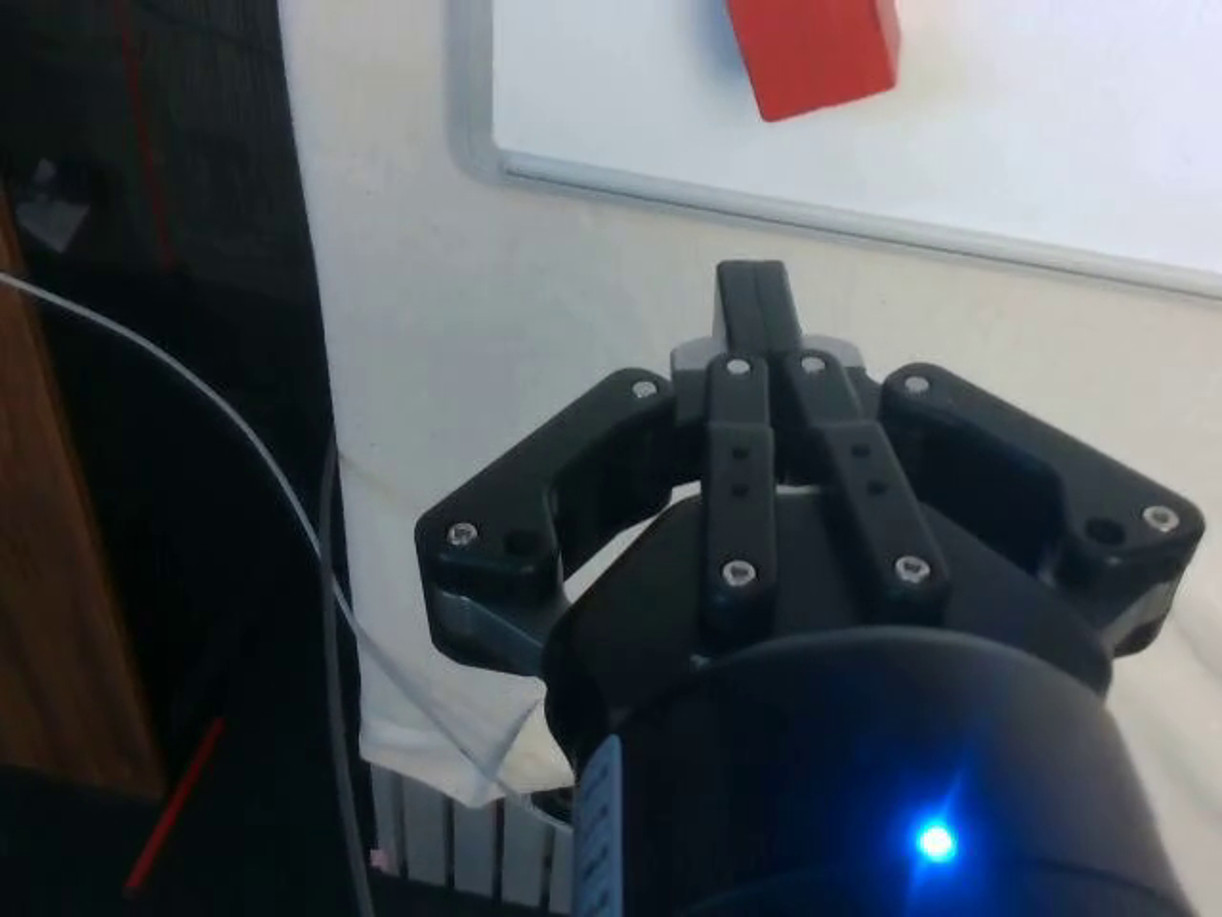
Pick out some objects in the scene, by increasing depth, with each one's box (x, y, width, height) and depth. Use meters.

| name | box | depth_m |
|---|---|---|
| red block | [727, 0, 174, 122] | 0.410 |
| white board | [493, 0, 729, 296] | 0.465 |

